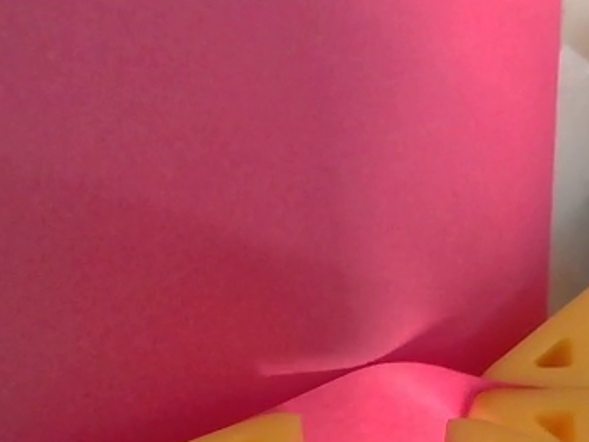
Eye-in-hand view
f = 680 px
Relative to the camera, the surface at (x=117, y=74) sits at a depth of 7.7 centimeters.
The distance between the camera and the paper @ (x=176, y=93) comes out to 8.1 centimeters.
The surface at (x=412, y=160) lies at roughly 10.0 centimeters from the camera.
In camera coordinates, the surface at (x=40, y=236) has a depth of 7.8 centimeters.
The estimated depth of the surface at (x=395, y=305) from the camera is 10.4 centimeters.
Seen from the camera, the surface at (x=64, y=270) lies at a depth of 8.1 centimeters.
Straight-line distance, the paper @ (x=176, y=93) to the surface at (x=64, y=270): 2.4 centimeters.
In this image, the depth of the surface at (x=412, y=42) is roughly 9.4 centimeters.
